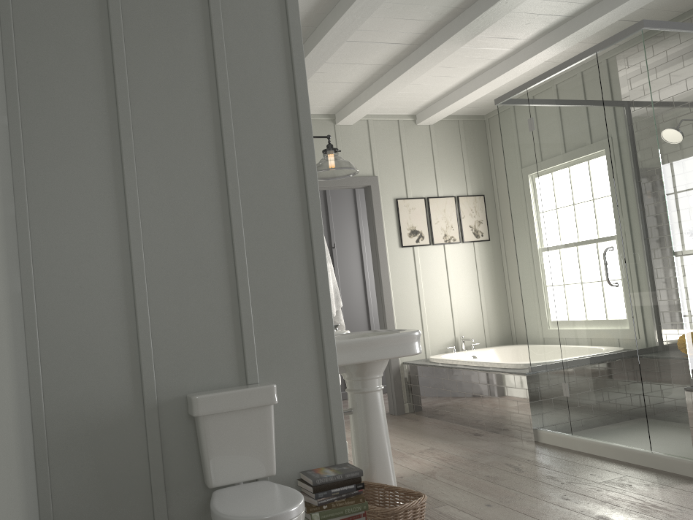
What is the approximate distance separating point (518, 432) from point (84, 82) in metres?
3.59

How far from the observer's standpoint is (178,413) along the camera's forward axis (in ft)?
7.88

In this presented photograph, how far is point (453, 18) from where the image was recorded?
4.18 metres

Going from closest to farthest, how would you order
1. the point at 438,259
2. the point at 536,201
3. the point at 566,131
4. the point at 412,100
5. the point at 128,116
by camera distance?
the point at 128,116
the point at 566,131
the point at 536,201
the point at 412,100
the point at 438,259

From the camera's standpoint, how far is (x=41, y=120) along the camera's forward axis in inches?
90.9

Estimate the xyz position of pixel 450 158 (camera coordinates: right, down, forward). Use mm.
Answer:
(1009, -995, 6404)

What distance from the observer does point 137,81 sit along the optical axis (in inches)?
97.2

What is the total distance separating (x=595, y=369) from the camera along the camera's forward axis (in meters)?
3.94

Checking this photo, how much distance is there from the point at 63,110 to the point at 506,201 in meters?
4.85

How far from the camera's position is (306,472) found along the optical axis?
2.52 meters

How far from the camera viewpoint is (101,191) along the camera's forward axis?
237 cm

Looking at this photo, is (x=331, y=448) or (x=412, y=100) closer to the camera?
(x=331, y=448)

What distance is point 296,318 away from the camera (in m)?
2.64

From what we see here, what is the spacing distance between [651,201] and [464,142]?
3.11 m

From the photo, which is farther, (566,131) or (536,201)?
(536,201)

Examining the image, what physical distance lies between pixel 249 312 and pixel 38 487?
0.98m

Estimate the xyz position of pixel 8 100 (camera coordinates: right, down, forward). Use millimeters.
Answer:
(-1222, -578, 2264)

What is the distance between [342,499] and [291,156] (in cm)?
138

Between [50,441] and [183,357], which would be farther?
[183,357]

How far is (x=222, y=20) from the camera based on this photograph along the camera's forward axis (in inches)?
104

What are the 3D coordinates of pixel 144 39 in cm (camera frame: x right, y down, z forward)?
(-79, -86, 250)

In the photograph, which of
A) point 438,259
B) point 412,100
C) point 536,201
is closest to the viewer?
point 536,201

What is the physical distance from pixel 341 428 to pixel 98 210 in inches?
50.9
